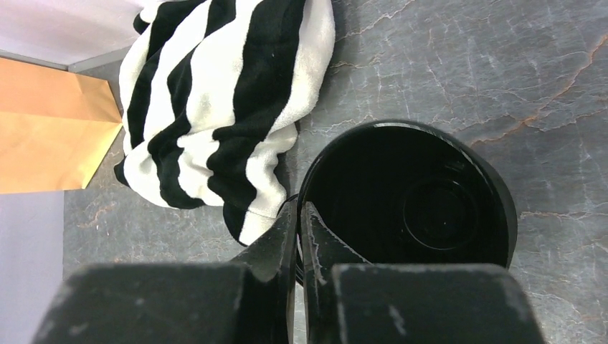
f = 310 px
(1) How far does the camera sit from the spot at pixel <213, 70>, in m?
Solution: roughly 0.296 meters
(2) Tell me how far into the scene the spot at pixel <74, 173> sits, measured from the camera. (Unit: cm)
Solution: roughly 59.5 centimeters
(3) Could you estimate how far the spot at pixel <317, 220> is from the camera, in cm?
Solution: roughly 11.5 centimeters
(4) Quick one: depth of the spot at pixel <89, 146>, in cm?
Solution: roughly 55.6 centimeters
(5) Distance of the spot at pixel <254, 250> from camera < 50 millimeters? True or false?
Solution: false
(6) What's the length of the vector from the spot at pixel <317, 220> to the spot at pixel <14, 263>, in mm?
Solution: roughly 927 millimeters
